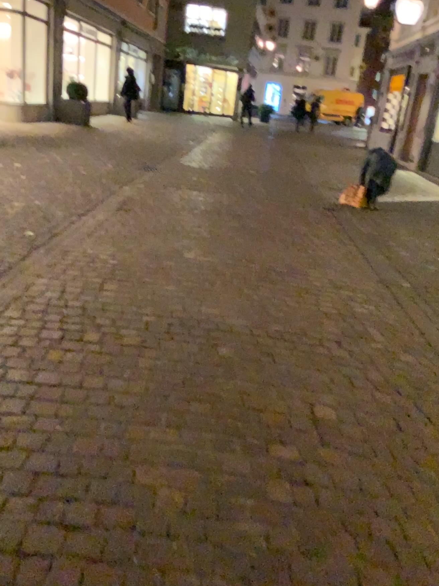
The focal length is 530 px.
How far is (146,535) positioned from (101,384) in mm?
872

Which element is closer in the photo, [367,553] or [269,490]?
[367,553]

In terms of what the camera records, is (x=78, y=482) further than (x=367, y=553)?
Yes

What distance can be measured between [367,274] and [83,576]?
3.78m

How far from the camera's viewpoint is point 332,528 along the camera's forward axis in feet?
5.68

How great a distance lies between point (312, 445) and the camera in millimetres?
2136

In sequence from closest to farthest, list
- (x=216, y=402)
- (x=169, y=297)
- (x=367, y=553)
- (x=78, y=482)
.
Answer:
1. (x=367, y=553)
2. (x=78, y=482)
3. (x=216, y=402)
4. (x=169, y=297)

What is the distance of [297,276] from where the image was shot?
4266mm

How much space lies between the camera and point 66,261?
393 centimetres

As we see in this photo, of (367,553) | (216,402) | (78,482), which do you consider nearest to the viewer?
(367,553)

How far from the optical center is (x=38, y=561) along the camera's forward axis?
147 centimetres

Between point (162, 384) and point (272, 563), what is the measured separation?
1.01m

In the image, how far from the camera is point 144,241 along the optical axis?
461cm

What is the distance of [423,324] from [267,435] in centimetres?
202

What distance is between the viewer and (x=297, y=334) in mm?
3156

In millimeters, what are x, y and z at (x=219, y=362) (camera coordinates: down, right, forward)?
(350, 1, 2680)

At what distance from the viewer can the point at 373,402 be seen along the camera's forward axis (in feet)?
8.34

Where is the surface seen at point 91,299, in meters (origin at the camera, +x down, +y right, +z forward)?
(0.04, -0.79, 3.28)

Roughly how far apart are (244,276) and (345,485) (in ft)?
7.49

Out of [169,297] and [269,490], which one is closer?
[269,490]

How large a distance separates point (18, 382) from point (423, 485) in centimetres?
171

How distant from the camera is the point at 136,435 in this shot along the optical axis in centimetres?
203

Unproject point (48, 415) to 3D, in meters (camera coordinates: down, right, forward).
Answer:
(0.48, -0.68, 2.10)
